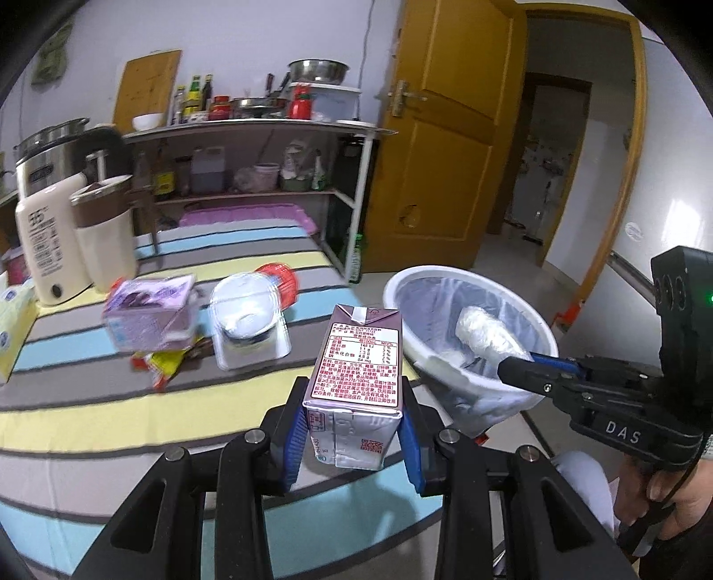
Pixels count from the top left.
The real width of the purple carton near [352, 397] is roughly 4 cm.
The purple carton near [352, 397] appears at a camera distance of 10 cm.
